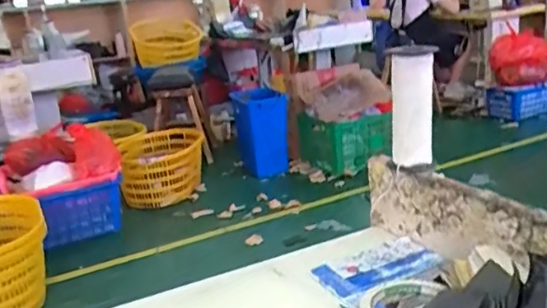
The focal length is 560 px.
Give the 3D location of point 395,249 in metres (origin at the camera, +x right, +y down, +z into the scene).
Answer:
(0.148, 0.116, 0.679)

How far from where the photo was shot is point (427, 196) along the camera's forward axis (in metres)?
0.648

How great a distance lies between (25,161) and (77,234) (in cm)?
44.0

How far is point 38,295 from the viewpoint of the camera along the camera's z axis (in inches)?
79.52

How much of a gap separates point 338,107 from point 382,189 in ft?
7.438

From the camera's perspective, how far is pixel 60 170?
2.540 meters

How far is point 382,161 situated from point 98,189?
6.946 feet

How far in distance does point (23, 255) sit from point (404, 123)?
1.632m

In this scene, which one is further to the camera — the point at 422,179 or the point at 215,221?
the point at 215,221

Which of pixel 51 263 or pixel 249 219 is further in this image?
pixel 249 219

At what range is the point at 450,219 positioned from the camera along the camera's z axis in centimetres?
62.3

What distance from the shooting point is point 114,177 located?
2.709 meters

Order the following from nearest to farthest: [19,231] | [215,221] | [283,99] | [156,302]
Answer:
[156,302], [19,231], [215,221], [283,99]

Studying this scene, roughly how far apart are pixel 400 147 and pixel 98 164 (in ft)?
7.007

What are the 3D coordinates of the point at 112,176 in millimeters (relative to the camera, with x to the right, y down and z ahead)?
(-772, 109, 2688)

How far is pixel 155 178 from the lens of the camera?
2849 millimetres

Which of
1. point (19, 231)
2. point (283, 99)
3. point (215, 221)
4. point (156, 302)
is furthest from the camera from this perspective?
point (283, 99)

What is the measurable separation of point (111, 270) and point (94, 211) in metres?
0.351

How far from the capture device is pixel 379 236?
0.722 meters

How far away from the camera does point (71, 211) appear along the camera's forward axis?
8.469 feet

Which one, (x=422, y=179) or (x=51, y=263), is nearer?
(x=422, y=179)

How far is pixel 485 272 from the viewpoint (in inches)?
20.64

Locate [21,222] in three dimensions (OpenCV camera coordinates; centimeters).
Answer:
(-102.0, 27.9, 227.2)
